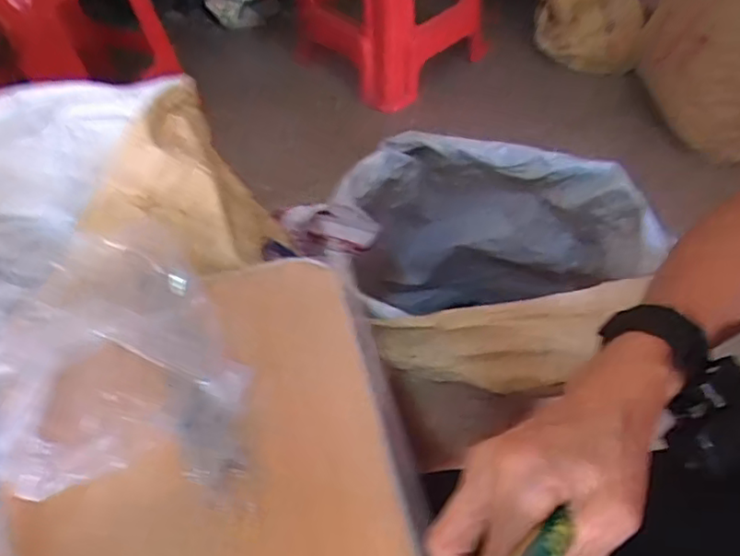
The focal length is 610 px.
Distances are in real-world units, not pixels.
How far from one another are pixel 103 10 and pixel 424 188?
3.950ft

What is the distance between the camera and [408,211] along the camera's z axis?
0.83 m

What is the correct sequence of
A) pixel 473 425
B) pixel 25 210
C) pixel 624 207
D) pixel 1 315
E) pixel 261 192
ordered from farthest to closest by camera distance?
pixel 261 192 → pixel 473 425 → pixel 624 207 → pixel 25 210 → pixel 1 315

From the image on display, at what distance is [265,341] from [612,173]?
1.292ft

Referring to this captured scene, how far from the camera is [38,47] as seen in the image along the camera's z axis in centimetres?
123.2

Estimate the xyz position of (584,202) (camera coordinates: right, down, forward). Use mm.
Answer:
(231, -82, 653)

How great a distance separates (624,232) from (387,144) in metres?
0.29

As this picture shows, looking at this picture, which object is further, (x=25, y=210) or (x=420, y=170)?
(x=420, y=170)

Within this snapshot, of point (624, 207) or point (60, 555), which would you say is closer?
point (60, 555)

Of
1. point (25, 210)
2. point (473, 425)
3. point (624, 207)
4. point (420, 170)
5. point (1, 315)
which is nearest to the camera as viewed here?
point (1, 315)

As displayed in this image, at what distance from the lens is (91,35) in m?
1.63

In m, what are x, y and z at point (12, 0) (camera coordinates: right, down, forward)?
(-0.685, -0.531, 1.161)

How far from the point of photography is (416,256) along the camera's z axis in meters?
0.86

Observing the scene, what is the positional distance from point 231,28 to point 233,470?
181.8 cm

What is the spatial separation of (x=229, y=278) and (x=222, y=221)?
0.148ft

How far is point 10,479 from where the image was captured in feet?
1.10

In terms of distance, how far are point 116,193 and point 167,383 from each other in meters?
0.17

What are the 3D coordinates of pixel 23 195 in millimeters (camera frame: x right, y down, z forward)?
(-312, -74, 546)

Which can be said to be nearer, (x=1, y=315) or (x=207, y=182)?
(x=1, y=315)

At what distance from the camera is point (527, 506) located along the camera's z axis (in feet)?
0.89

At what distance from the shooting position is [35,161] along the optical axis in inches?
21.10

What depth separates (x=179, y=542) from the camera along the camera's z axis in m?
0.35

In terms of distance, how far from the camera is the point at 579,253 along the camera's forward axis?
77.2cm
